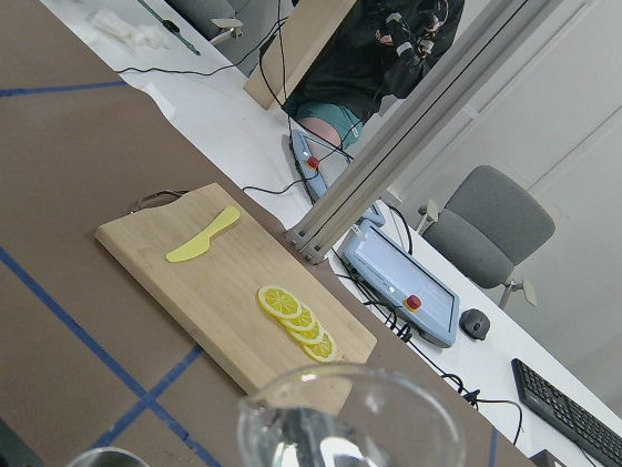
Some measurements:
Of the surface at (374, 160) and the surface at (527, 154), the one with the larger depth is the surface at (527, 154).
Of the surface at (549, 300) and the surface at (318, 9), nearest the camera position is the surface at (318, 9).
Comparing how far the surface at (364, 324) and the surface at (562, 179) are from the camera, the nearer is the surface at (364, 324).
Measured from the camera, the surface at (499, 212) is 2.22 m away.
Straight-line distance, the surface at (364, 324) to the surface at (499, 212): 1.64 m.
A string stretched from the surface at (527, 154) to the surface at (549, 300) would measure 0.77 m.
